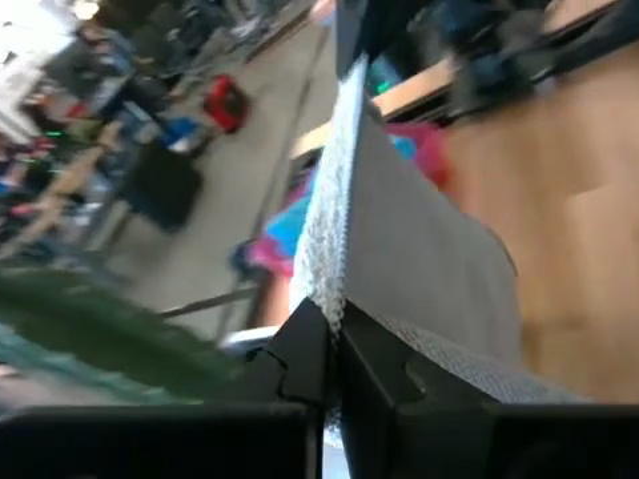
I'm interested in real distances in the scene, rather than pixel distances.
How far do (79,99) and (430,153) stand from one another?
4044 millimetres

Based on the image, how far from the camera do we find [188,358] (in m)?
0.284

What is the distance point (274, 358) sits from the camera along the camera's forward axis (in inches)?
2.77

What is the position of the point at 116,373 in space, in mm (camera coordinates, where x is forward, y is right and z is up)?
(252, -123, -81)

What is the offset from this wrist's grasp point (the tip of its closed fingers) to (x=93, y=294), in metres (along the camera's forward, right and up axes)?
(0.143, -0.140, -0.014)

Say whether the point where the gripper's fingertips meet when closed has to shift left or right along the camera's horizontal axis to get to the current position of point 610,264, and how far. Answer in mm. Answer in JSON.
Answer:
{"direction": "right", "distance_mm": 243}

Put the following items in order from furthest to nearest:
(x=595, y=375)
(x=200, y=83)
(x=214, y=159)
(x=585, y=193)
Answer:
(x=200, y=83), (x=214, y=159), (x=585, y=193), (x=595, y=375)

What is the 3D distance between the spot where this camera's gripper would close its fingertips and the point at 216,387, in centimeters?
21.6

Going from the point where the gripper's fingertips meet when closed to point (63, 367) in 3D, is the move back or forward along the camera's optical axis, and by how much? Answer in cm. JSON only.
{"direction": "forward", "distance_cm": 13.3}

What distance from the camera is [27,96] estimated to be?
3.483 meters

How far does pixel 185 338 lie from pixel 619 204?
1.296 ft

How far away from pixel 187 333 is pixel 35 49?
14.254ft

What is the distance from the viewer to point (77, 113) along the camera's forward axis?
363.6cm

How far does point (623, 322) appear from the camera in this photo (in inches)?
13.60

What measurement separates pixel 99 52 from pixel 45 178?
1349 millimetres

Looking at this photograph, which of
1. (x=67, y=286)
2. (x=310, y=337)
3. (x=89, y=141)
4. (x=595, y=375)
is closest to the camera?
(x=310, y=337)

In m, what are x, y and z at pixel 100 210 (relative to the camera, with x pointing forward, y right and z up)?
(3.299, -1.736, 0.226)

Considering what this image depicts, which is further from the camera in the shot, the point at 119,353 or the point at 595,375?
the point at 595,375

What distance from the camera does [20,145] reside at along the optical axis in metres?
3.407

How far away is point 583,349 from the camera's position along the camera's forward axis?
350 mm

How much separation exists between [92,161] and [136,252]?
859 millimetres

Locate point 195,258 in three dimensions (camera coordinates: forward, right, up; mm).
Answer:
(2997, -883, -137)

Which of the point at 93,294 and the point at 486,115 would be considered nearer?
the point at 93,294

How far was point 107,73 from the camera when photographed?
12.726ft

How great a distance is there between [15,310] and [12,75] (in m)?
4.258

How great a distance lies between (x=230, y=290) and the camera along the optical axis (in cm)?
243.9

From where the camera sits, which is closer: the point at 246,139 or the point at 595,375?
the point at 595,375
